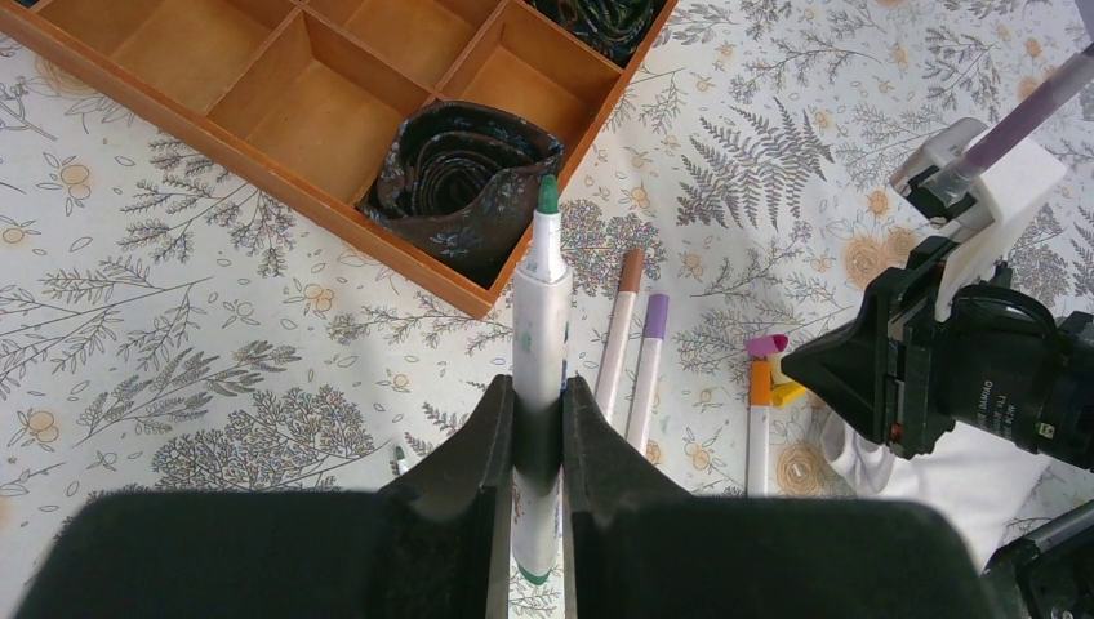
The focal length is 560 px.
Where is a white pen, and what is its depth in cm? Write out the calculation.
Location: (545, 276)
Opposite edges: (513, 379), (564, 380)
Apparent span = √((564 - 513)² + (380 - 379)²) = 51 px
True span ≈ 1.1 cm
Depth = focal length × true span / apparent span = 560 × 1.1 / 51 = 12.1 cm
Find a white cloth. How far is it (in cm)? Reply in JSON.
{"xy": [970, 480], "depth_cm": 39.0}
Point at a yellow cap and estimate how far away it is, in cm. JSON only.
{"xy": [787, 392], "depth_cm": 38.1}
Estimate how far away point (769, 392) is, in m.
0.38
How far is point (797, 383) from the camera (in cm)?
38.5
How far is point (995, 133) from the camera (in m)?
0.20
